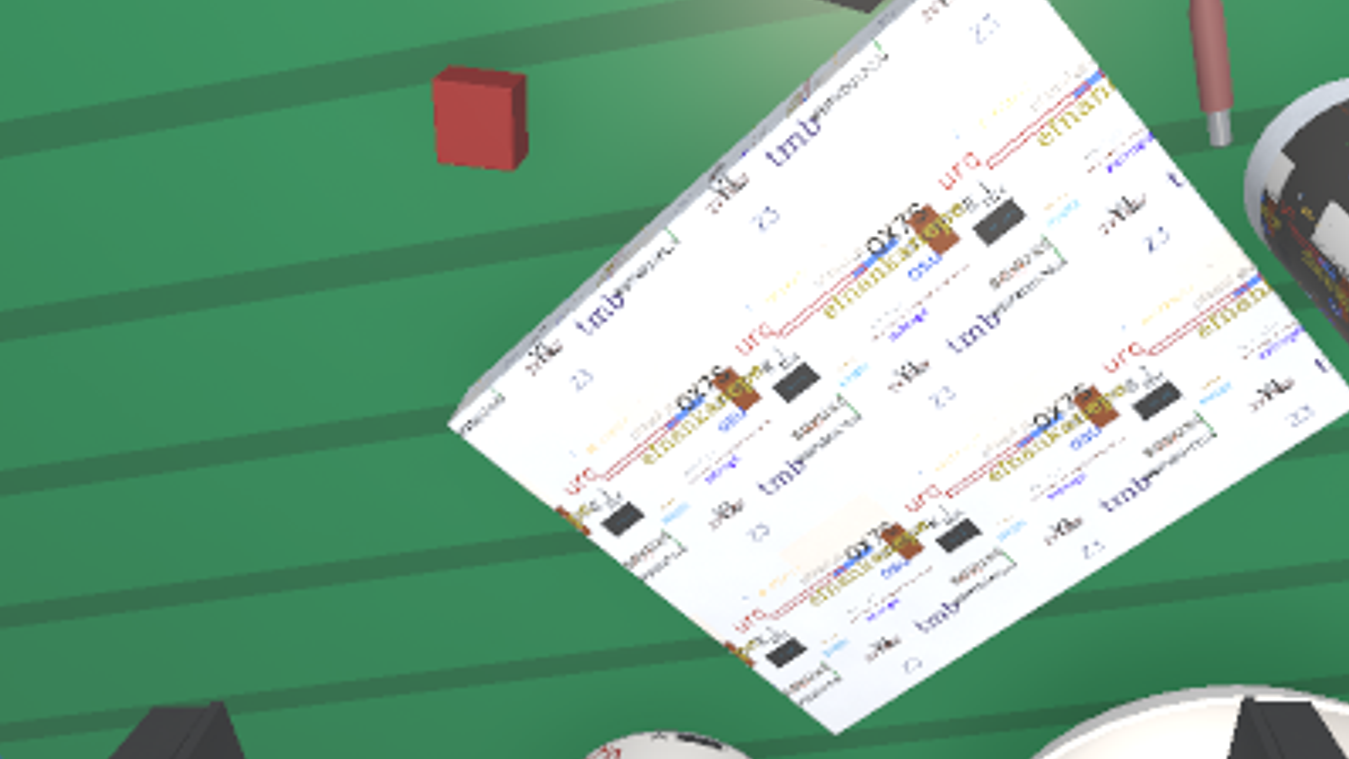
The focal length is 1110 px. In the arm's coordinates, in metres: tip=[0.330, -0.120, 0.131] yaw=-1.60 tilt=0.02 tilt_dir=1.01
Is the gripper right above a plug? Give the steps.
Plug: at (1211, 59)
Spot straight below the gripper: (804, 157)
Gap right in the image ~ 0.105 m
Gap up in the image ~ 0.021 m
Image right, in the arm's axes = (cos(yaw), sin(yaw)) = (cos(-1.60), sin(-1.60)) = (-0.029, -1.000)
Image up, in the arm's axes = (-sin(yaw), cos(yaw)) = (1.000, -0.029)
Move = gap right * image right + gap up * image up = 0.105 * (-0.029, -1.000) + 0.021 * (1.000, -0.029) = (0.018, -0.106) m
Target = tip + move = (0.330, -0.120) + (0.018, -0.106) = (0.348, -0.226) m
Distance to move = sqrt(0.018**2 + (-0.106)**2) = 0.108 m
Lined up (within 0.02 m)? 0.108 >= 0.02, so no
